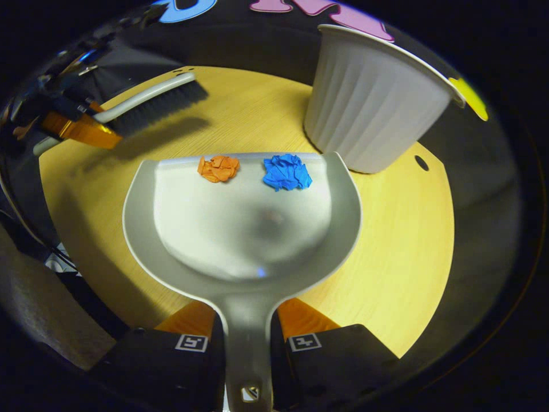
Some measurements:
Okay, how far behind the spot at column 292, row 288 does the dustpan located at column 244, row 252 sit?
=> 4.0 centimeters farther.
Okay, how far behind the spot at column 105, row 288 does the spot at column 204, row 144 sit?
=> 12.9 centimeters farther.
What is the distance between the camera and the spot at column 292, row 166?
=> I'd say 18.4 centimeters.
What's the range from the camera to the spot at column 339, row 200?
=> Maybe 17.4 centimeters.
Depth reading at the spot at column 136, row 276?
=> It's about 15.0 centimeters away.
